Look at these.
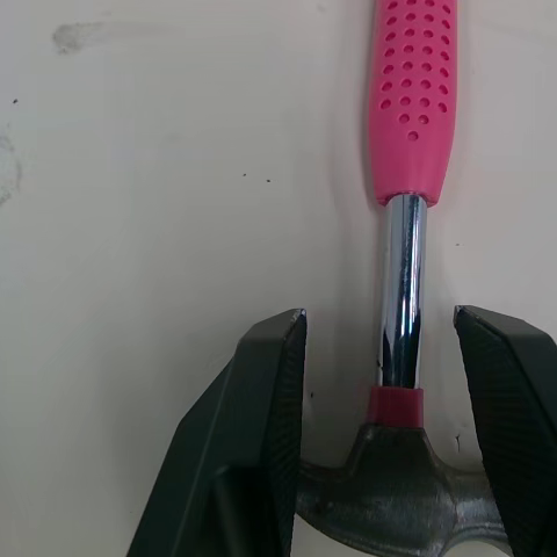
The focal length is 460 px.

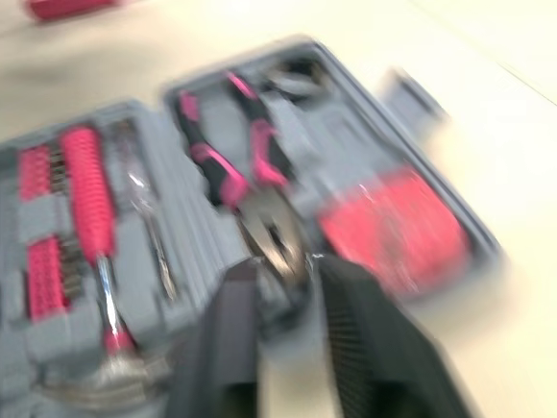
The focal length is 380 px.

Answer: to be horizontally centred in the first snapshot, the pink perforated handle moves left.
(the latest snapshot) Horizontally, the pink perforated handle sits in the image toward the left.
